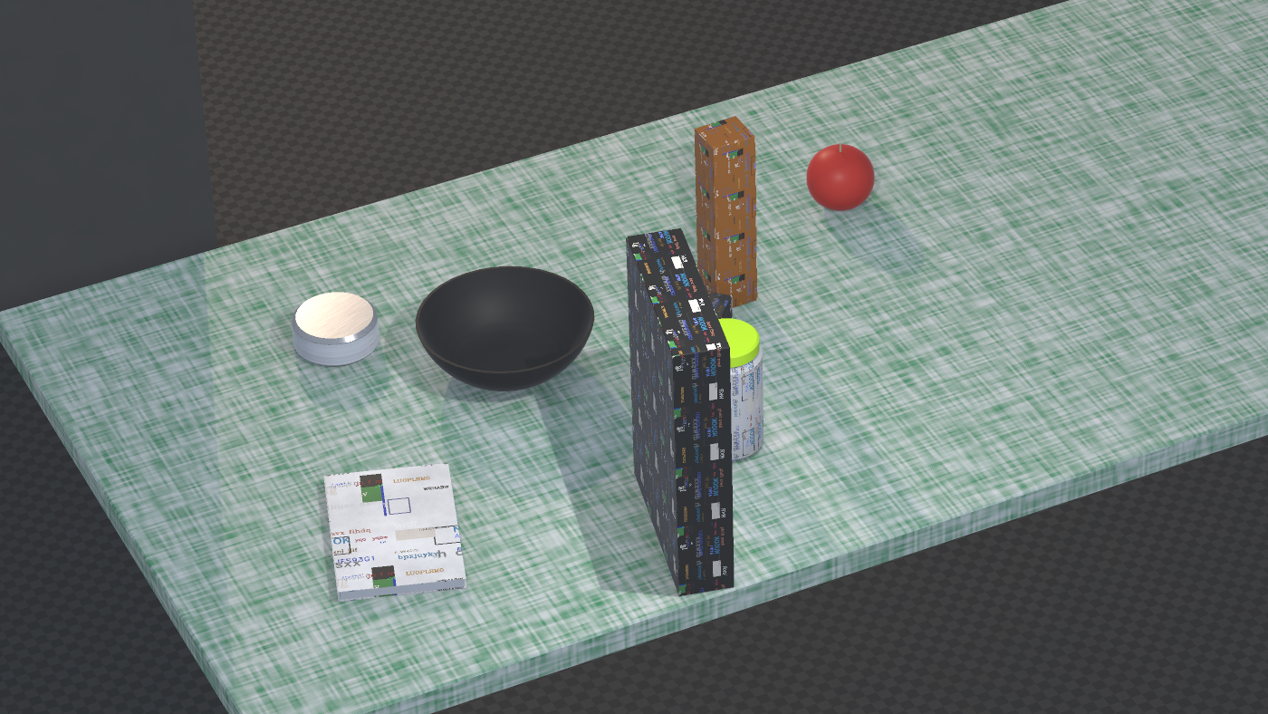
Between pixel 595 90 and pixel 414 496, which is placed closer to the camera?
pixel 414 496

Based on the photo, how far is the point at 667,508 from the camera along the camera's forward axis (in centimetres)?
413.0

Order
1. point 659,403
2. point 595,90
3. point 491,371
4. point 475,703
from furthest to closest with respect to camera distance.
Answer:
point 595,90 > point 475,703 > point 491,371 > point 659,403

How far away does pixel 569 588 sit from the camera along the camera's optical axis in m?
4.160

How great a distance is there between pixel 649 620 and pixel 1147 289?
699mm

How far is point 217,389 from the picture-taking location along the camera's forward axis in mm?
4416

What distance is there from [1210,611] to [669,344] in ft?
4.659

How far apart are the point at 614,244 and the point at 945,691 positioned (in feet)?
2.683

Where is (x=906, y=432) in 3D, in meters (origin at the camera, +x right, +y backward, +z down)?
(0.262, -4.332, 0.073)

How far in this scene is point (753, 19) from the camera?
20.513ft

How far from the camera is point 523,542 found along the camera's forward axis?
421.5 centimetres

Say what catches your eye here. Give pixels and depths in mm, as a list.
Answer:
- box (681, 410): 4017 mm
- can (335, 329): 4430 mm

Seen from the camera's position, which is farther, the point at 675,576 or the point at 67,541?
the point at 67,541

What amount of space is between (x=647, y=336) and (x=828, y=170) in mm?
554

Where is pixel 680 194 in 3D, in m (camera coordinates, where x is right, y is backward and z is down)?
(0.048, -4.659, -0.168)

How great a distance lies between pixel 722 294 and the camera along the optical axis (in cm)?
447.2

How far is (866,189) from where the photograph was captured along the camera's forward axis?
4.600 meters

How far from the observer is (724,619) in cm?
523.5
